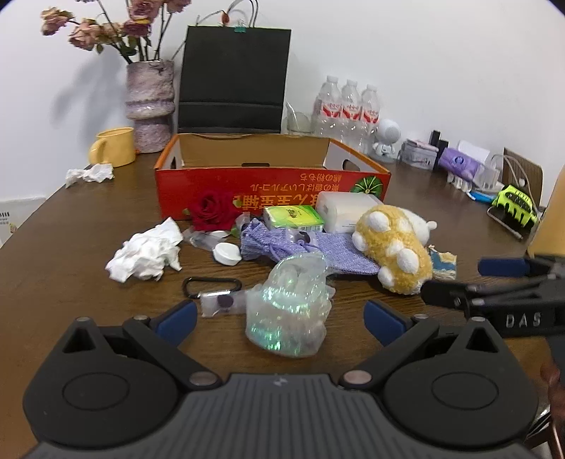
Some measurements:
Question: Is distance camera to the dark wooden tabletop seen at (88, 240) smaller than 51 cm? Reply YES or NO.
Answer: YES

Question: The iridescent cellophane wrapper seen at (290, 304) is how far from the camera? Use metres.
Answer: 0.161 m

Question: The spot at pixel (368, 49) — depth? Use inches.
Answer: 24.2 in

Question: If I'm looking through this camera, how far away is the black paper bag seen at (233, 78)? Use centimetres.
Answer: 53.4 cm

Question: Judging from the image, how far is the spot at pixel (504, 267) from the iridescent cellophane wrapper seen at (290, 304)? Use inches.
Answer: 8.0 in

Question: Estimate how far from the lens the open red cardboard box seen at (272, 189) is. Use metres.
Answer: 0.332 m

